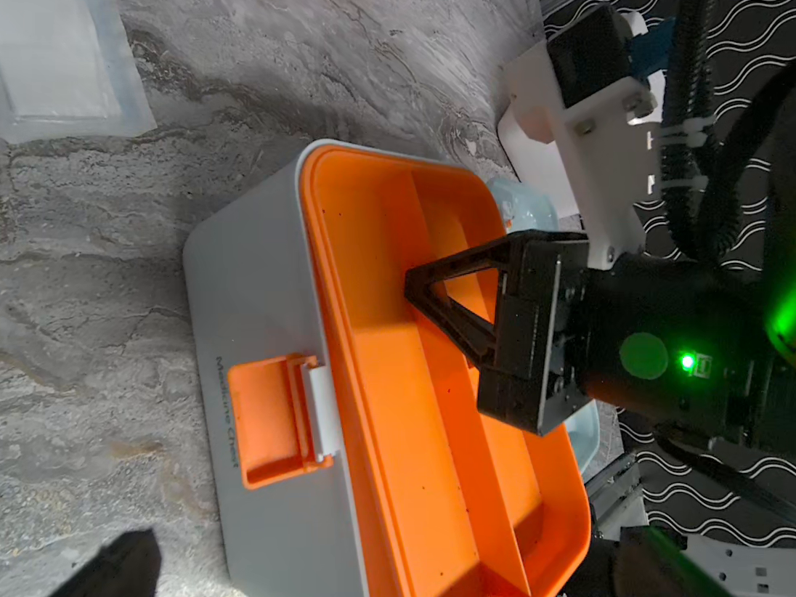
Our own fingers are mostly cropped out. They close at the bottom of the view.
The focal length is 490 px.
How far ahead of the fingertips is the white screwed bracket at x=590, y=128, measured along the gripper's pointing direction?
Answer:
14.3 centimetres.
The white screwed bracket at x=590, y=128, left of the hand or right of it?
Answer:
Right.
